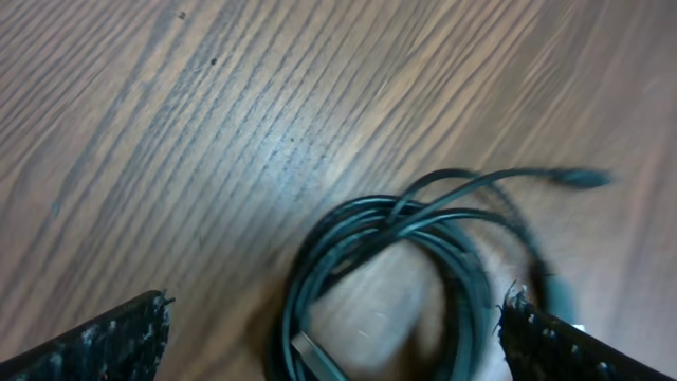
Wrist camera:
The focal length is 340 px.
range to the coil near (307, 260) - 0.17 m
the silver connector near (314, 356) compared to the blurred plug near (578, 177), nearer - The silver connector
distance from camera to the spot at (596, 135) - 0.21 m
farthest of the spot at (575, 108) and the spot at (318, 274) - The spot at (575, 108)
sensor-to-spot at (600, 322) distance - 0.20 m
